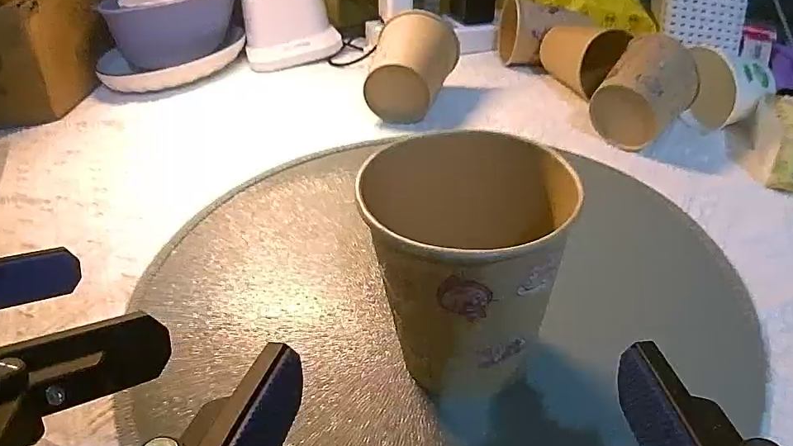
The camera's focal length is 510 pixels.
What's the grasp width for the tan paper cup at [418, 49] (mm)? 56 mm
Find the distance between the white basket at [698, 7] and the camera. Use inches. 18.4 in
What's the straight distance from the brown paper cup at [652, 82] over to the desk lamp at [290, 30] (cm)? 38.2 cm
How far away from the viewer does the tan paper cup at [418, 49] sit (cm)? 37.4 cm
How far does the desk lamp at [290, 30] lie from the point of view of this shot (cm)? 51.0 cm
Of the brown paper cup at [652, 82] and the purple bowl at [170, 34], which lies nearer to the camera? The brown paper cup
